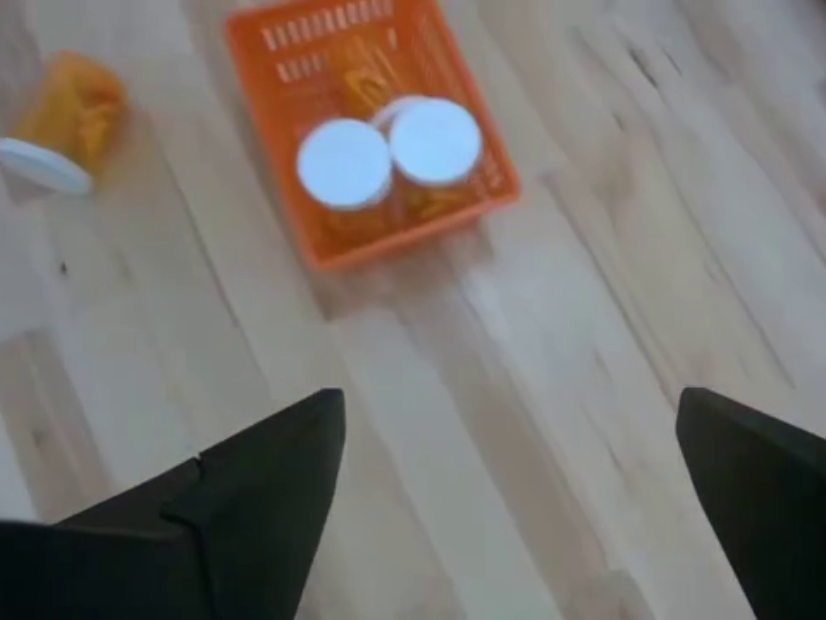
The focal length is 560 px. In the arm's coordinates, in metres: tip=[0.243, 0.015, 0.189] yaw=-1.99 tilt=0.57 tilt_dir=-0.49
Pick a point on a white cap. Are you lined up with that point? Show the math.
White cap: at (28, 161)
Where the gripper would land: (462, 424)
Offset right in the picture ≈ -0.232 m
Offset up in the picture ≈ 0.133 m
Picture right, in the arm's axes = (cos(yaw), sin(yaw)) = (cos(-1.99), sin(-1.99)) = (-0.407, -0.913)
Picture up, in the arm's axes = (-sin(yaw), cos(yaw)) = (0.913, -0.407)
Move = offset right * picture right + offset up * picture up = -0.232 * (-0.407, -0.913) + 0.133 * (0.913, -0.407) = (0.216, 0.158) m
New position = tip + move = (0.243, 0.015) + (0.216, 0.158) = (0.459, 0.173) m
Length of the move = sqrt(0.216^2 + 0.158^2) = 0.268 m
Lined up (within 0.02 m)? 0.268 >= 0.02, so no
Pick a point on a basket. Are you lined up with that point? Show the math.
Basket: at (283, 37)
Where the gripper would land: (462, 424)
Offset right in the picture ≈ -0.104 m
Offset up in the picture ≈ 0.212 m
Picture right, in the arm's axes = (cos(yaw), sin(yaw)) = (cos(-1.99), sin(-1.99)) = (-0.407, -0.913)
Picture up, in the arm's axes = (-sin(yaw), cos(yaw)) = (0.913, -0.407)
Move = offset right * picture right + offset up * picture up = -0.104 * (-0.407, -0.913) + 0.212 * (0.913, -0.407) = (0.236, 0.009) m
New position = tip + move = (0.243, 0.015) + (0.236, 0.009) = (0.479, 0.024) m
Length of the move = sqrt(0.236^2 + 0.009^2) = 0.236 m
Lined up (within 0.02 m)? 0.236 >= 0.02, so no
